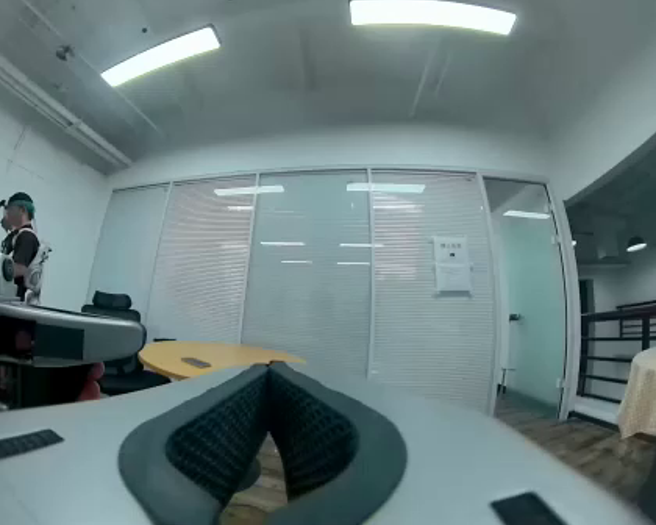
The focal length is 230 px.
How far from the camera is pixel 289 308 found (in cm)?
191.1

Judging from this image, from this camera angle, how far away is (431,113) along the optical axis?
234.1 cm

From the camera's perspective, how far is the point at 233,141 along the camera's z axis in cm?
232.7

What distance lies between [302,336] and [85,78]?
379.6cm

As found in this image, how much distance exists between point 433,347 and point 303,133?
236.3 cm

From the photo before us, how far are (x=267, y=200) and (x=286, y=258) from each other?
613mm

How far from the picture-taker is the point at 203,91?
85.29 inches

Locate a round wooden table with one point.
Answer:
(185, 358)

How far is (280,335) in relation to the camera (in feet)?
6.109

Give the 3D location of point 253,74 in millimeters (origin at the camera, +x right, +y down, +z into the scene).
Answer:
(-732, -2131, 2094)

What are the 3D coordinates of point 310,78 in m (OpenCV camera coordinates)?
(-0.106, -2.049, 2.220)

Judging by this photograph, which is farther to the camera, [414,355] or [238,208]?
[238,208]

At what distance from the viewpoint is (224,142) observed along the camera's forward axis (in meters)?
2.326

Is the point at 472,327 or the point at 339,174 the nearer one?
the point at 472,327

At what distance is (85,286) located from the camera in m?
1.905

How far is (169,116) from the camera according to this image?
7.835 feet

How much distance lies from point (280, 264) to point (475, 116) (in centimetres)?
274.0
